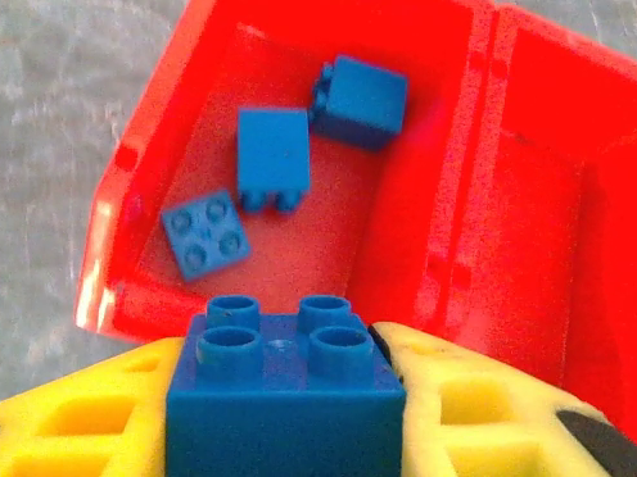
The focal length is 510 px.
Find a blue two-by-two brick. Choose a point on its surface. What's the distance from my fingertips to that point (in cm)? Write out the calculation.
Where the fingertips would meet: at (289, 357), depth ≈ 9.4 cm
Blue two-by-two brick: at (287, 393), depth ≈ 6.6 cm
Ahead = object depth − fingertip depth = 6.6 − 9.4 = -2.8 cm
Right of the fingertips ≈ -0.1 cm
Down from the fingertips ≈ -0.5 cm
Total distance = √(ahead² + right² + down²) = √((-2.8)² + (-0.1)² + (-0.5)²) = 2.8 cm
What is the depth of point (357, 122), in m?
0.243
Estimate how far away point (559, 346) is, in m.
0.259
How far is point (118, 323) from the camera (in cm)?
19.1
